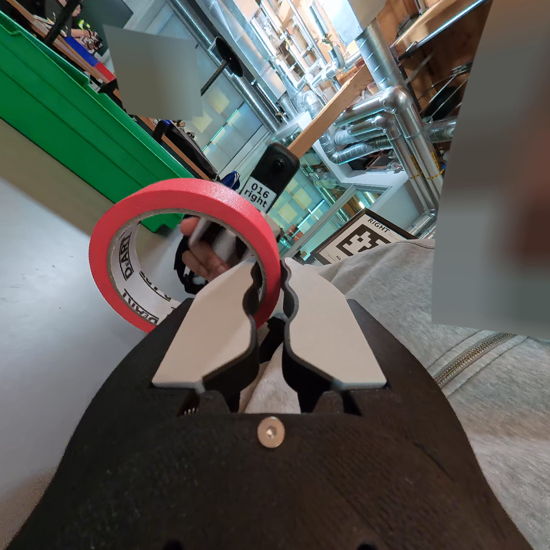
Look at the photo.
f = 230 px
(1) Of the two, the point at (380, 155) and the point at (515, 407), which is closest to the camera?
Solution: point at (515, 407)
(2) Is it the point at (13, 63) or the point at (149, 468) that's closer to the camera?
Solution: point at (149, 468)
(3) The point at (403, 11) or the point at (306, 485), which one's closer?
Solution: point at (306, 485)
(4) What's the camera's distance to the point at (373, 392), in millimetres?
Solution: 62
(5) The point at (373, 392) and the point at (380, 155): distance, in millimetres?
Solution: 4418
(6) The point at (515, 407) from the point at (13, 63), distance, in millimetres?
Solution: 611
